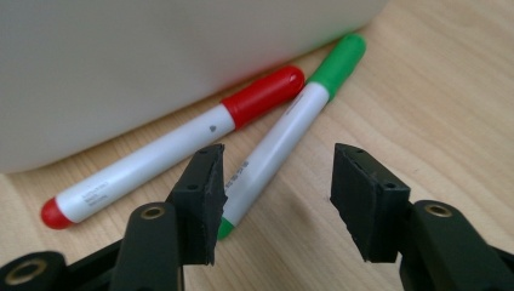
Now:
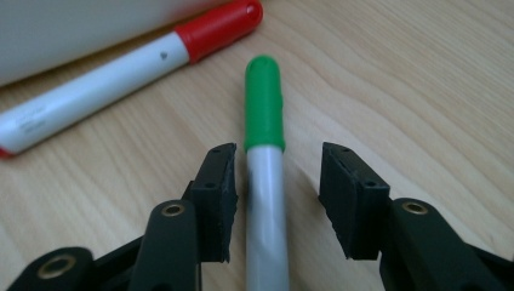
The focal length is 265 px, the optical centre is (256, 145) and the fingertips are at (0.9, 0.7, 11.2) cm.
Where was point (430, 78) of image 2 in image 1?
[470, 145]
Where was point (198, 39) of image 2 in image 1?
[243, 109]
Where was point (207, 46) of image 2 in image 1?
[252, 115]
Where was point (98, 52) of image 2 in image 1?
[152, 122]
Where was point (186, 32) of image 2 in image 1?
[232, 104]
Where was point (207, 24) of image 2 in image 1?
[253, 96]
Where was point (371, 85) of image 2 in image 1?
[410, 153]
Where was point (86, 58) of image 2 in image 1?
[141, 128]
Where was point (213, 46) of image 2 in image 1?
[257, 114]
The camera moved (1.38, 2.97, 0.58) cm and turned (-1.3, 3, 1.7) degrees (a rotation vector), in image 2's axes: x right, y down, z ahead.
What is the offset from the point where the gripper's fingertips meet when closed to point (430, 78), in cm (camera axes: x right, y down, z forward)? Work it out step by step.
Match in image 1: (470, 145)
Lens distortion: small
With the camera's turn undone = (470, 145) rotated by (1.3, -3, -1.7) degrees = (448, 133)
Disparity in y = 133 - 78 = 55 px
Pixels from centre = 133 - 145 = -12 px
Depth = (focal length * move down - pixels from centre * move ahead) / disparity = (265 * 2.97 - (-12) * 0.58) / 55 = (787.05 - (-6.96)) / 55 = 794.01 / 55 = 14.4 cm
Right of the camera: about 9.6 cm
Down from the camera: about -3.7 cm
From the fingertips = (right, down, depth) - fingertips = (9.6, -3.7, 14.4) - (0.9, 0.7, 11.2) = (8.7, -4.4, 3.2) cm
Is that point where the fingertips would close? no
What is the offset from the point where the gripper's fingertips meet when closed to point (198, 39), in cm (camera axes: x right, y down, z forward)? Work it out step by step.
Match in image 1: (243, 109)
Lens distortion: small
With the camera's turn undone = (243, 109) rotated by (1.3, -3, -1.7) degrees = (228, 103)
Disparity in y = 103 - 39 = 64 px
Pixels from centre = 103 - 145 = -42 px
Depth = (focal length * move down - pixels from centre * move ahead) / disparity = (265 * 2.97 - (-42) * 0.58) / 64 = (787.05 - (-24.36)) / 64 = 811.41 / 64 = 12.7 cm
Right of the camera = (x - centre x) * depth / focal length = (198 - 256) * 12.7 / 265 = -2.8 cm
Down from the camera = (y - centre y) * depth / focal length = (39 - 145) * 12.7 / 265 = -5.1 cm
From the fingertips = (right, down, depth) - fingertips = (-2.8, -5.1, 12.7) - (0.9, 0.7, 11.2) = (-3.7, -5.8, 1.5) cm
Is that point where the fingertips would close? no
